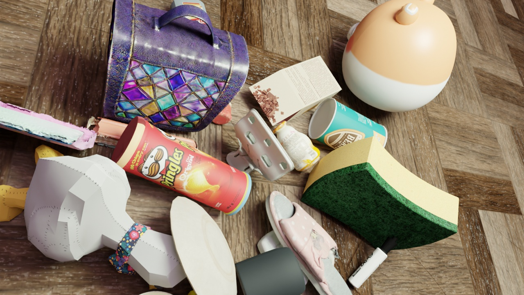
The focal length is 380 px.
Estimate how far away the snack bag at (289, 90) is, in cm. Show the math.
Edge pixels: (261, 108), (329, 69)
Physical size across the view ≈ 17.4 cm
Size in pixels = √((329 − 261)² + (108 − 69)²) = 78 px
Depth = focal length × physical size ÷ size in pixels = 380 × 17.4 ÷ 78 = 84.8 cm
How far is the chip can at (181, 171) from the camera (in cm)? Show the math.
Edge pixels: (120, 137), (244, 204)
Physical size across the view ≈ 23.0 cm
Size in pixels = √((244 − 120)² + (204 − 137)²) = 141 px
Depth = focal length × physical size ÷ size in pixels = 380 × 23.0 ÷ 141 = 62.0 cm
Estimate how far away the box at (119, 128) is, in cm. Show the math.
Edge pixels: (87, 121), (197, 147)
Physical size across the view ≈ 19.2 cm
Size in pixels = √((197 − 87)² + (147 − 121)²) = 113 px
Depth = focal length × physical size ÷ size in pixels = 380 × 19.2 ÷ 113 = 64.6 cm
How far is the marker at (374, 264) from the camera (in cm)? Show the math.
Edge pixels: (395, 237), (351, 285)
Physical size across the view ≈ 12.9 cm
Size in pixels = √((395 − 351)² + (285 − 237)²) = 65 px
Depth = focal length × physical size ÷ size in pixels = 380 × 12.9 ÷ 65 = 75.4 cm
